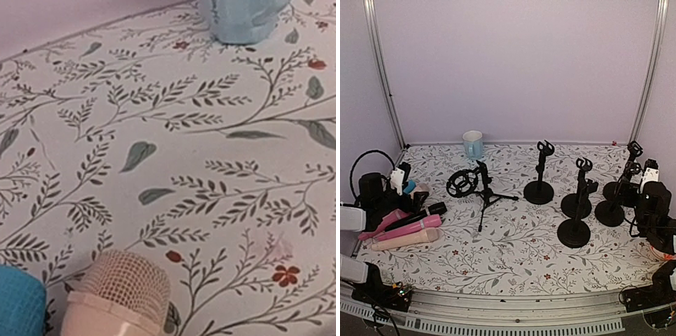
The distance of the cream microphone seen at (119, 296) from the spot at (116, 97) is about 0.21 m.
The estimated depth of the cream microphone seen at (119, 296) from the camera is 0.17 m.
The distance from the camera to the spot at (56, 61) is 0.40 m.
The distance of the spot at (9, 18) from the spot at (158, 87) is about 0.22 m.
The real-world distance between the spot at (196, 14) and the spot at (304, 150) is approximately 0.23 m.
